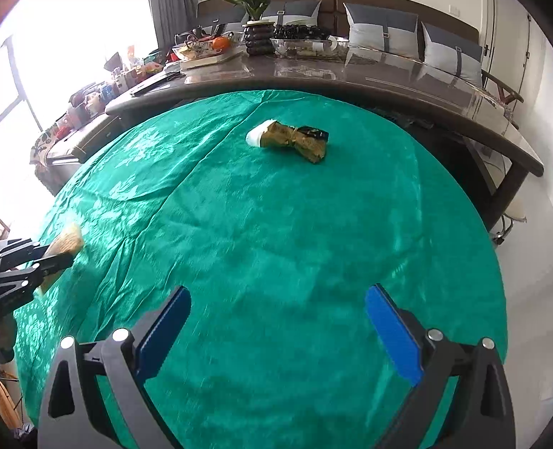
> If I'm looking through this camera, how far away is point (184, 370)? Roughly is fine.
Approx. 12 centimetres.
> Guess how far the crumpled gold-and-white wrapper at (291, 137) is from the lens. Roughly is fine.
Approx. 23 centimetres.
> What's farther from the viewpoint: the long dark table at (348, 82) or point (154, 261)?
The long dark table at (348, 82).
